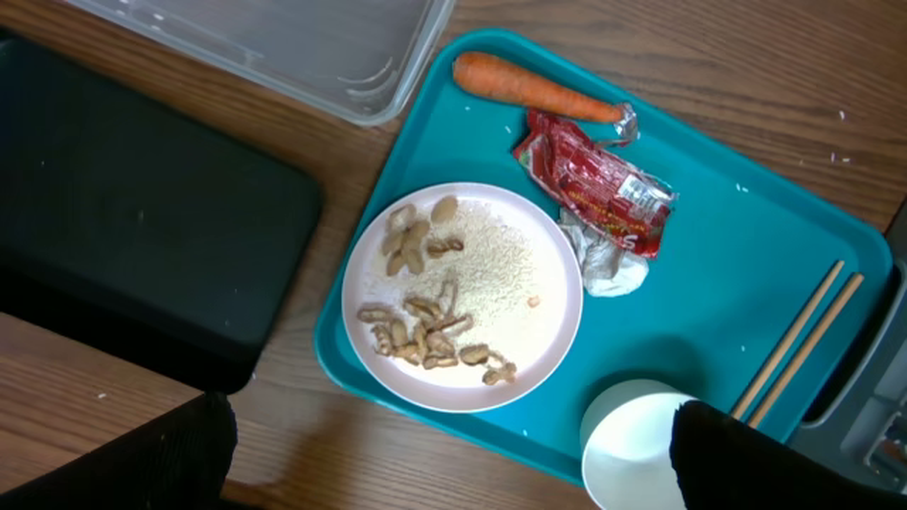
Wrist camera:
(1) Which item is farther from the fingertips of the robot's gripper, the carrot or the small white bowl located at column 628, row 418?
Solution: the small white bowl
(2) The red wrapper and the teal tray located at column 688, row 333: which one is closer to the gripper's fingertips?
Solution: the red wrapper
